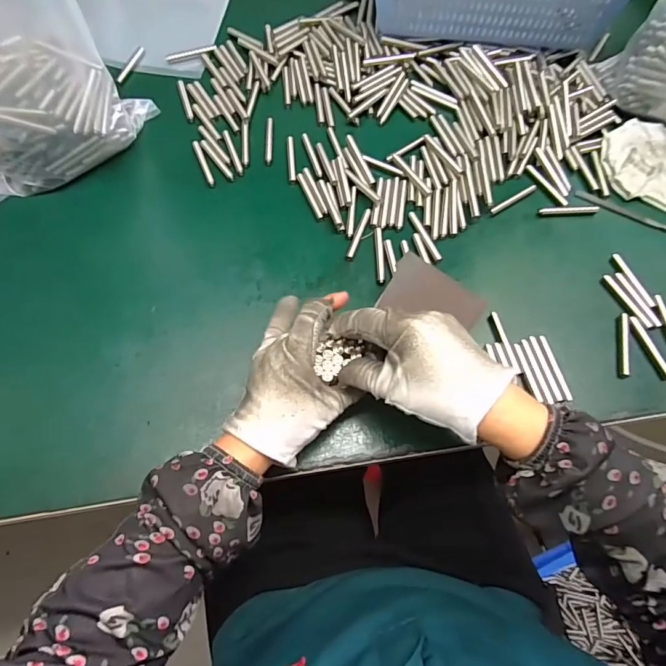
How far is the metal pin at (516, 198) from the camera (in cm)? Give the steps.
Opposite edges: (490, 213), (536, 186)
Real span ~ 5.4 cm
Span in pixels = sqrt((536 - 490)**2 + (213 - 186)**2) = 53 px
Focal length ~ 440 px
Depth = focal length * real span / span in pixels = 440 * 5.4 / 53 = 44.8 cm
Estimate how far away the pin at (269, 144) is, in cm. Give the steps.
Opposite edges: (270, 117), (268, 165)
Real span ~ 5.0 cm
Span in pixels = sqrt((270 - 268)**2 + (165 - 117)**2) = 48 px
Depth = focal length * real span / span in pixels = 440 * 5.0 / 48 = 45.8 cm
